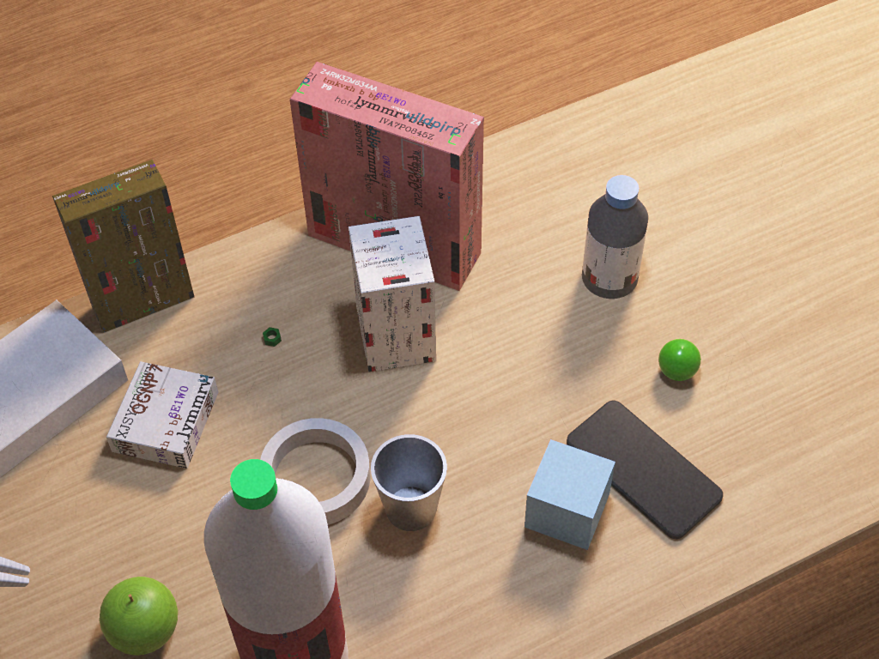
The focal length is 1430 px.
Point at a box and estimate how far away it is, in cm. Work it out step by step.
Pixel: (390, 166)
Edges: (296, 146), (481, 207)
Span in pixels = √((481 − 296)² + (207 − 146)²) = 195 px
Real span ≈ 18.5 cm
Distance = focal length × real span / span in pixels = 1430 × 18.5 / 195 = 135.7 cm
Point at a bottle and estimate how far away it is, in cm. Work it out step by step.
Pixel: (615, 239)
Edges: (586, 233), (644, 240)
Span in pixels = √((644 − 586)² + (240 − 233)²) = 58 px
Real span ≈ 5.5 cm
Distance = focal length × real span / span in pixels = 1430 × 5.5 / 58 = 135.6 cm
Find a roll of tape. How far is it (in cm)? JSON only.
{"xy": [334, 437], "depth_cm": 131.4}
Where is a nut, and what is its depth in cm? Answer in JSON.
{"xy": [271, 332], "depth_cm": 139.5}
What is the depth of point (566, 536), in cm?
125.8
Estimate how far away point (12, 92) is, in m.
2.66
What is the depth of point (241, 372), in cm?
137.4
